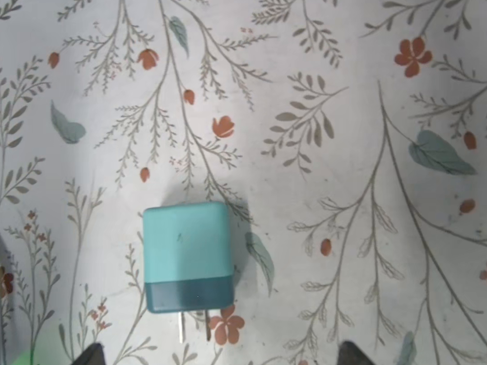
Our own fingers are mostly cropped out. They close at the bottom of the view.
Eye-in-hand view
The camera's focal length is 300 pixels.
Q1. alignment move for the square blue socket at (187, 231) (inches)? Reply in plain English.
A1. For a straight-on approach to the square blue socket at (187, 231), shift the end effector 0.5 inches left and 0.3 inches up.

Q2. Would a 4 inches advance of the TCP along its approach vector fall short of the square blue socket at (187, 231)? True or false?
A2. false

